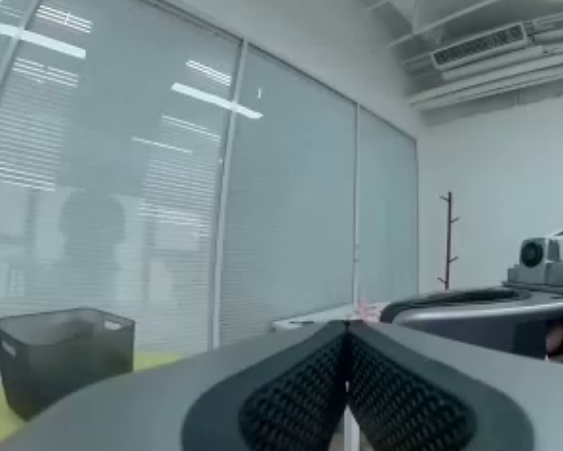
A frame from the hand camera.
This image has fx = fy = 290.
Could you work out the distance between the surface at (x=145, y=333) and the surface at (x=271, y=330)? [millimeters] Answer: 663 millimeters.
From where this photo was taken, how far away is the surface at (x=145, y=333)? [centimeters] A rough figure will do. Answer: 126 centimeters.
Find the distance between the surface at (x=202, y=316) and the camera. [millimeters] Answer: 1422 millimeters.
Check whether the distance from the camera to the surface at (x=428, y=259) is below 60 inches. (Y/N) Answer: N.
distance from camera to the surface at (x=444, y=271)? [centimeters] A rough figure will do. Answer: 245 centimeters.
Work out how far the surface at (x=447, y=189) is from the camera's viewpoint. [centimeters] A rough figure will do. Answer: 250 centimeters.
